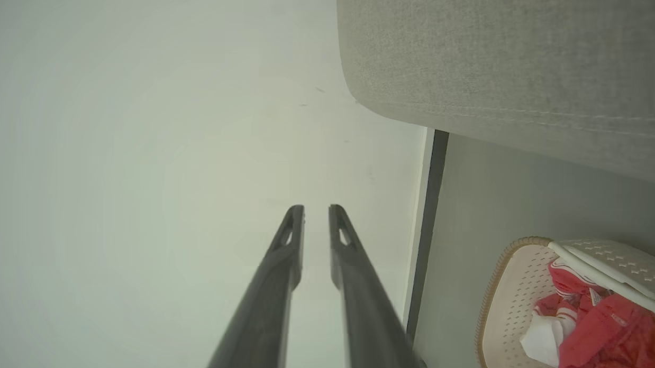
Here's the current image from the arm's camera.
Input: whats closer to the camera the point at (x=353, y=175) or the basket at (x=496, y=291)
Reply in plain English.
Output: Closer: the basket at (x=496, y=291)
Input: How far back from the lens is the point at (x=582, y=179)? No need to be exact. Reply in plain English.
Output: Roughly 38 centimeters.
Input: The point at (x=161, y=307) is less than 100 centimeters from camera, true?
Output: Yes.
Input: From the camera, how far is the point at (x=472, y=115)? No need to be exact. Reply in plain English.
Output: The depth is 19 centimeters.
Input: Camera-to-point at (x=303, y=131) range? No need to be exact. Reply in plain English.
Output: I'd estimate 62 centimeters.
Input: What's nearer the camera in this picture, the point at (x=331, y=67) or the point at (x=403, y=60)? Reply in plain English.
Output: The point at (x=403, y=60), by the look of it.
